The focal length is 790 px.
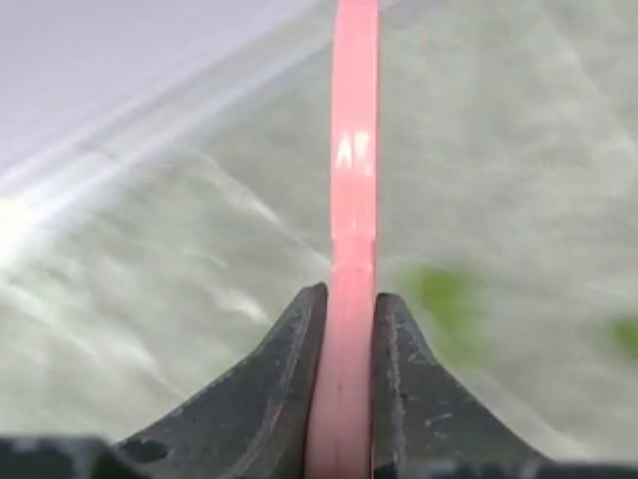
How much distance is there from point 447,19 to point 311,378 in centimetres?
43.6

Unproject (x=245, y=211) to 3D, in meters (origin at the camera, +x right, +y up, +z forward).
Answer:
(-0.040, 0.016, 0.444)

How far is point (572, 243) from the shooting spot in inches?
17.38

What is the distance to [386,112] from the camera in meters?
0.47

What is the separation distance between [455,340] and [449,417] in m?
0.34

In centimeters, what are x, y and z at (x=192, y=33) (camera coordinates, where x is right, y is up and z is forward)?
(-6.7, 11.1, 42.9)

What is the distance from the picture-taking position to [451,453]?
74mm

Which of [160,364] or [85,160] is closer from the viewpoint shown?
[160,364]

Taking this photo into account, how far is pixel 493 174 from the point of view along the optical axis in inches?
17.98

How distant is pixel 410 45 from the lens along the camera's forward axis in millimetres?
489

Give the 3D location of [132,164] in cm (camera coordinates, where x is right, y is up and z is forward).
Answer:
(-10.4, 4.2, 45.4)

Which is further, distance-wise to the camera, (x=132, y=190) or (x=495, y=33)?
(x=495, y=33)

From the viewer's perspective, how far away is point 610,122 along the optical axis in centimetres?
47.2

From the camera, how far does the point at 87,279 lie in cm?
42.8

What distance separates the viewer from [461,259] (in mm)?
436

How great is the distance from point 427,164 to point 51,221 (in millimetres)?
210

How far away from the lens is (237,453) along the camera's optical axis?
0.07 metres

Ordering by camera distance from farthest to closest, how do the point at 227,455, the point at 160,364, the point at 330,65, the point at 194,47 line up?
the point at 330,65 → the point at 194,47 → the point at 160,364 → the point at 227,455

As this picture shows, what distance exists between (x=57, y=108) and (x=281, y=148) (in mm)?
122

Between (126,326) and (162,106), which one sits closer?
(126,326)

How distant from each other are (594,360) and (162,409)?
8.93 inches

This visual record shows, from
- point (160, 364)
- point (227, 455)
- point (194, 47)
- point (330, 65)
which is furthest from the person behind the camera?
point (330, 65)

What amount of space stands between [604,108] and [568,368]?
168mm
